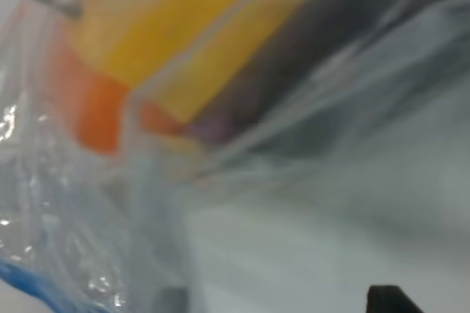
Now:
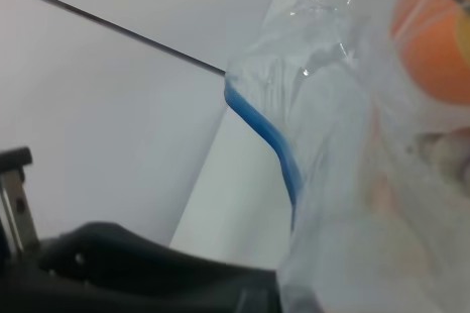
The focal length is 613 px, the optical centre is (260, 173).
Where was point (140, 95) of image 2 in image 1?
out of view
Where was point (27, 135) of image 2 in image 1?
out of view
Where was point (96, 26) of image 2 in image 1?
out of view
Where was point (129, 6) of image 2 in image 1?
out of view
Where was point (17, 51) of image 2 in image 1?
out of view
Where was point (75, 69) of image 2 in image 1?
out of view
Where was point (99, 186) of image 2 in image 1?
out of view
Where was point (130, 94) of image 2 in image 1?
out of view
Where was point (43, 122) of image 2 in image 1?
out of view
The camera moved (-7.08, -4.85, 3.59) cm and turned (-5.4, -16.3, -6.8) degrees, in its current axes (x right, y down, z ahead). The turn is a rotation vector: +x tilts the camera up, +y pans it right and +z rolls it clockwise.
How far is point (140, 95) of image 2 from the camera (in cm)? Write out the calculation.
In image 1: out of view, so can't triangulate
Depth by eye ≈ 72.8 cm
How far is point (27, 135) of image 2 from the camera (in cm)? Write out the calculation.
In image 1: out of view, so can't triangulate
Depth by eye ≈ 72.4 cm
